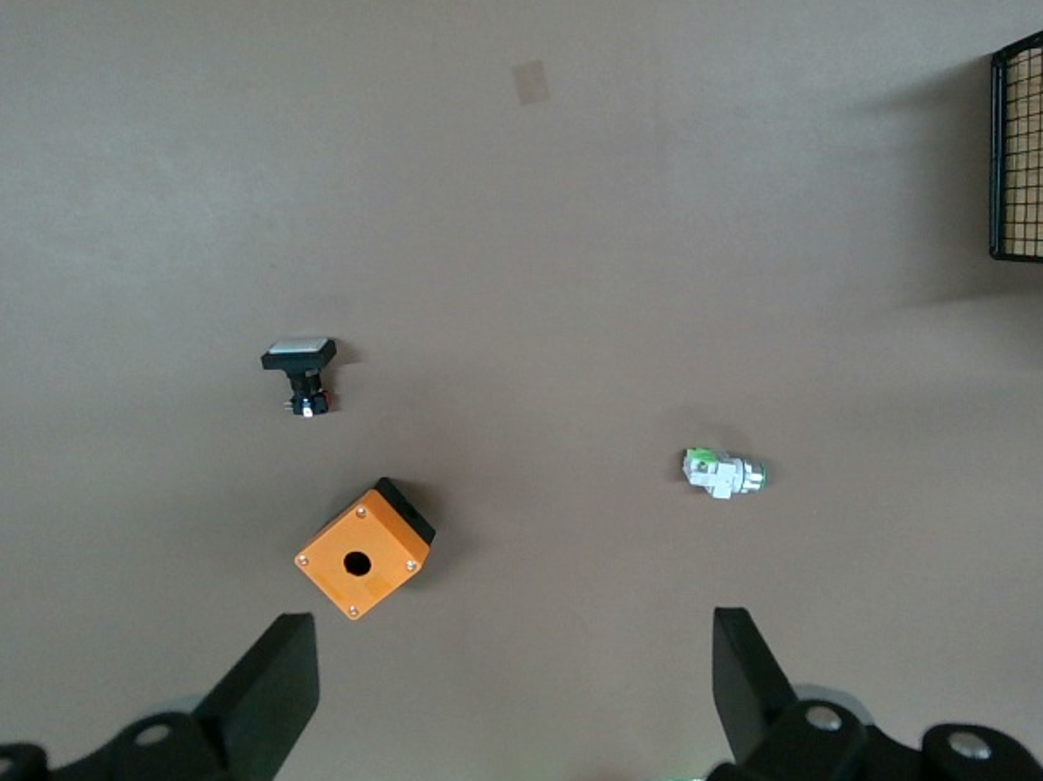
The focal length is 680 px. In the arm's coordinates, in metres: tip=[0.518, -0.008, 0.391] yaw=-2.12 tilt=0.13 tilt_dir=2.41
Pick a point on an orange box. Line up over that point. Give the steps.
Orange box: pixel (375, 545)
Going straight down, the gripper lands at: (559, 341)
Error right in the picture ≈ -0.146 m
Error up in the picture ≈ -0.148 m
Picture right, in the arm's axes = (cos(yaw), sin(yaw)) = (cos(-2.12), sin(-2.12)) = (-0.522, -0.853)
Picture up, in the arm's axes = (-sin(yaw), cos(yaw)) = (0.853, -0.522)
Move = error right × picture right + error up × picture up = -0.146 × (-0.522, -0.853) + (-0.148) × (0.853, -0.522) = (-0.050, 0.202) m
New position = tip + move = (0.518, -0.008) + (-0.050, 0.202) = (0.468, 0.194) m
Distance to move = √((-0.050)² + 0.202²) = 0.208 m
Lined up to begin with (within 0.02 m)? 0.208 ≥ 0.02, so no
